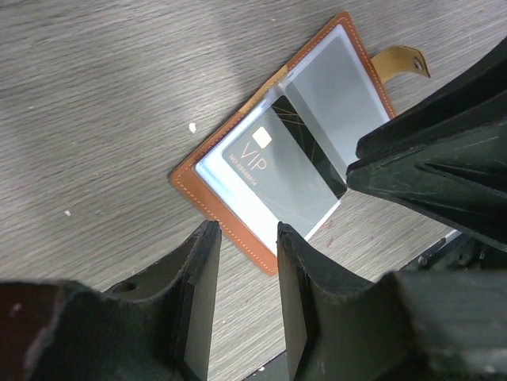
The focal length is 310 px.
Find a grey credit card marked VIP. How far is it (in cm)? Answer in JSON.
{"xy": [264, 155], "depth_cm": 19.4}
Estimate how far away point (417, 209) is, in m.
0.152
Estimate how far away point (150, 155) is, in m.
0.172
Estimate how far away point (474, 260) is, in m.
0.324
